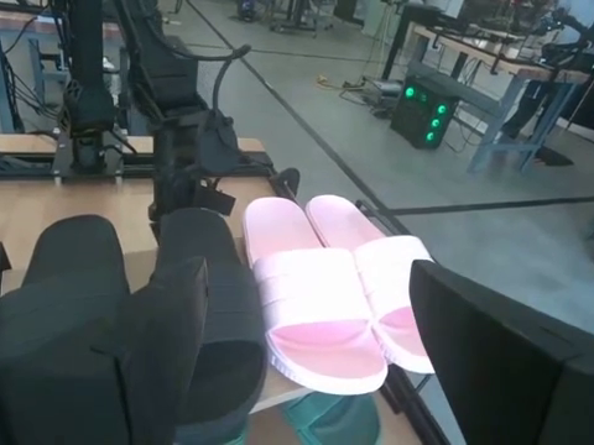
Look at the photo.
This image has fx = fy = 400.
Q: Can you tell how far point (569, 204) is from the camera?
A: 11.1 ft
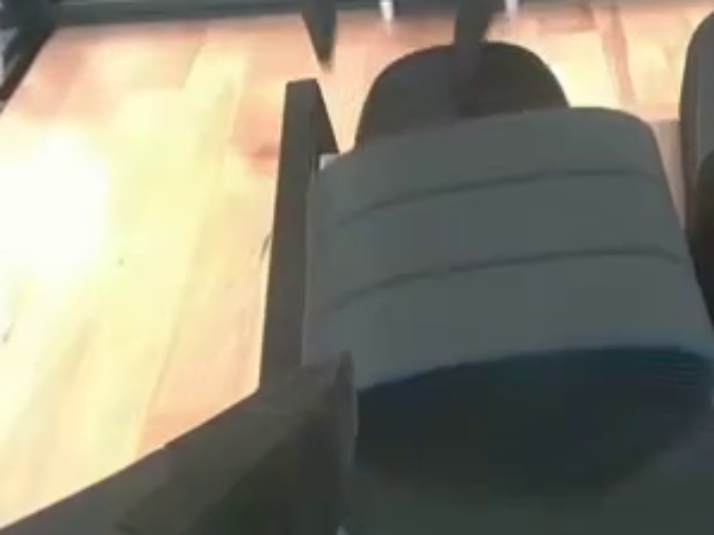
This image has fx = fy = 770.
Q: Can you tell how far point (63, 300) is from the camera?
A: 1.6 ft
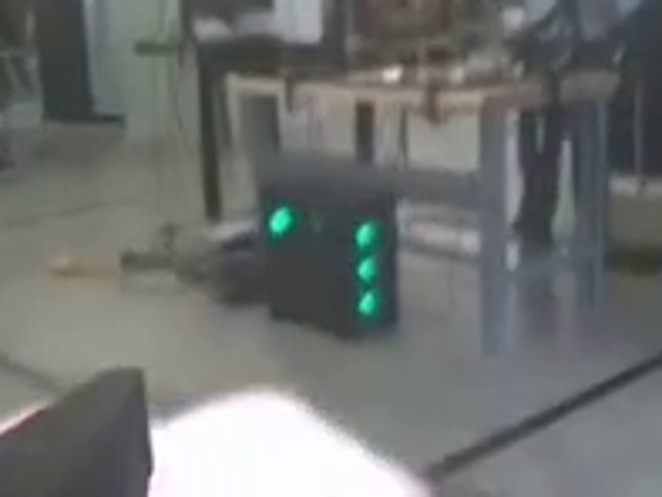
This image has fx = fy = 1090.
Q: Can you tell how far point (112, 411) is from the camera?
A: 0.3 ft
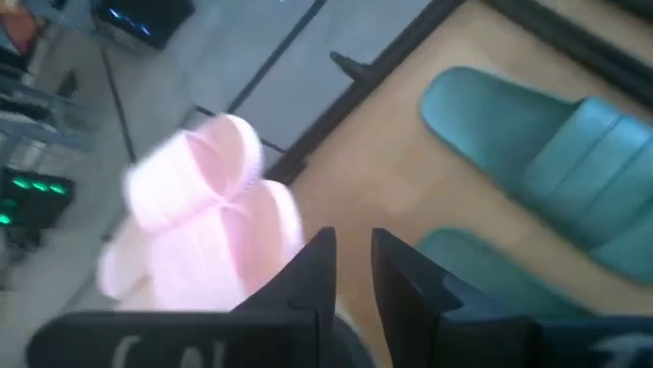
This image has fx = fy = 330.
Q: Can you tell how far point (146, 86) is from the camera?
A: 9.0 ft
